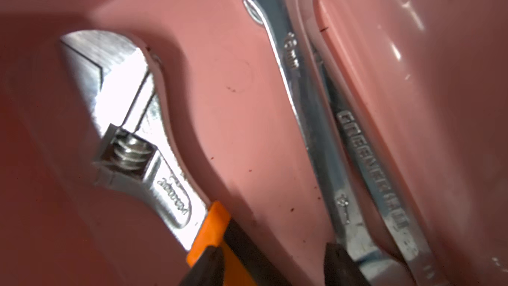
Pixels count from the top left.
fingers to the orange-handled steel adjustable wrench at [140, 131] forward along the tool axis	0.9 inches
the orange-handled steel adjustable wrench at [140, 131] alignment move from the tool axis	Left 2.1 inches, up 1.5 inches
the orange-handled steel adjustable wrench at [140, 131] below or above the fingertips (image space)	Above
